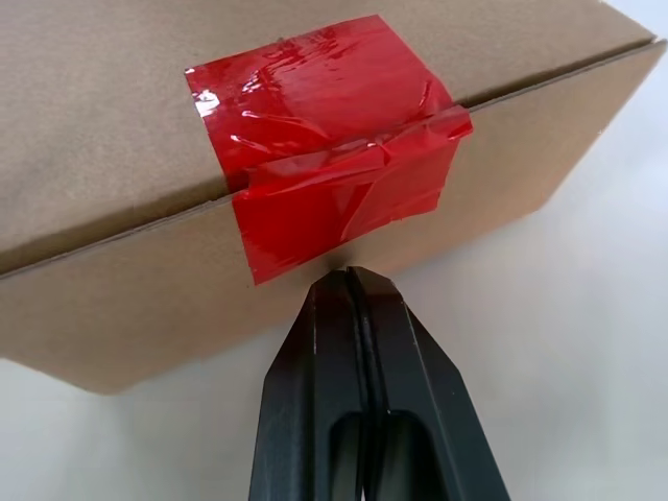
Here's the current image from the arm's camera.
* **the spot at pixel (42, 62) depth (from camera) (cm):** 7.5
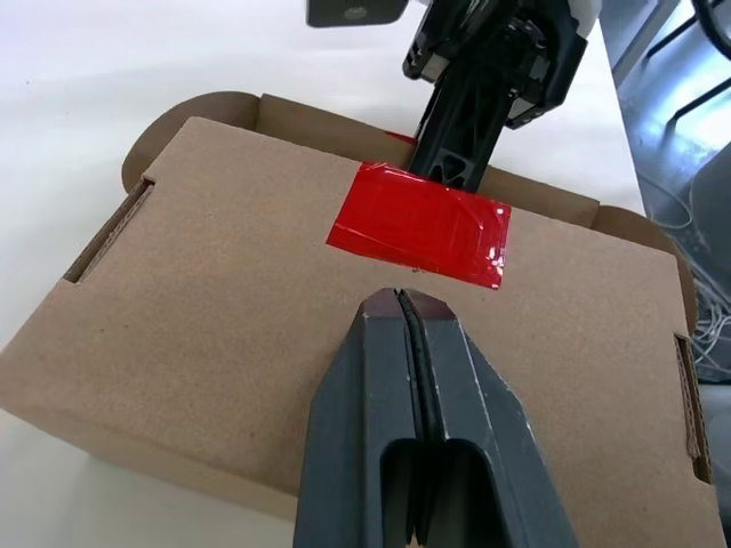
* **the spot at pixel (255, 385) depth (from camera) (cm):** 8.9
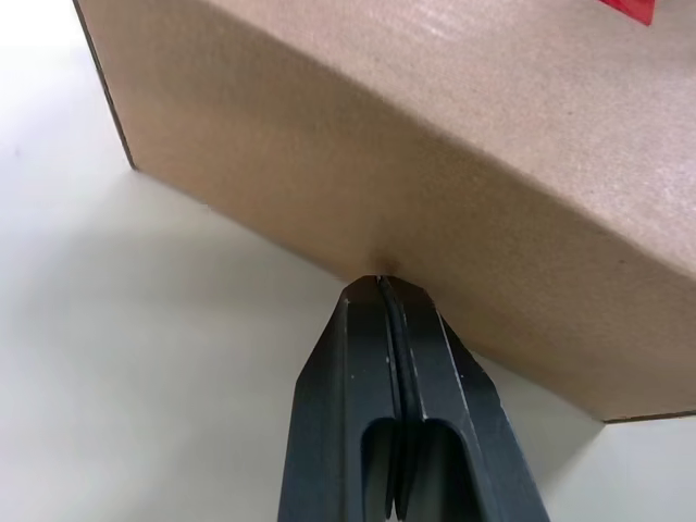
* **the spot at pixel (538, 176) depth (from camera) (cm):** 6.3
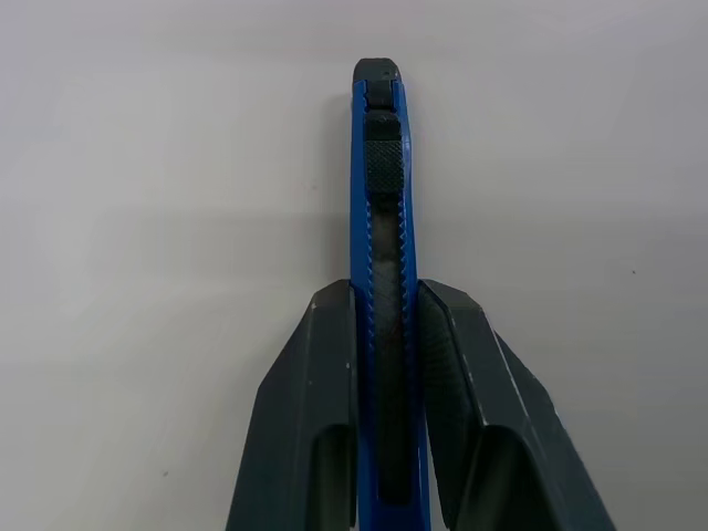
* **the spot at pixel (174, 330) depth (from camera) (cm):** 10.6
